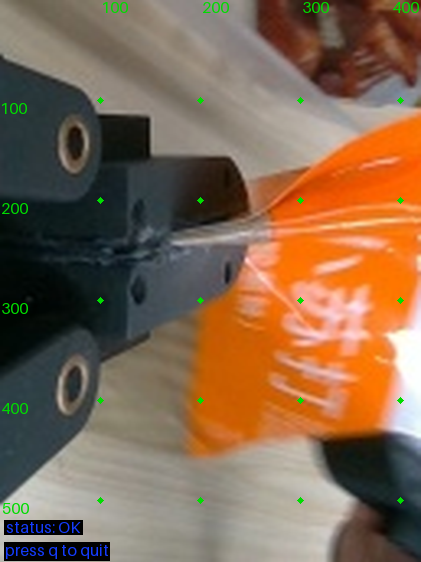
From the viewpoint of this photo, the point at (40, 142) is 65 mm away.
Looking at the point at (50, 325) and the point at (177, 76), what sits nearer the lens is the point at (50, 325).
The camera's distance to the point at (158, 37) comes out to 255 mm.
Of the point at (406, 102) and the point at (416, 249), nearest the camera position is the point at (416, 249).
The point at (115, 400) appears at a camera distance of 304 mm.
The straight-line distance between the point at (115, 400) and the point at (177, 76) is 134 mm.
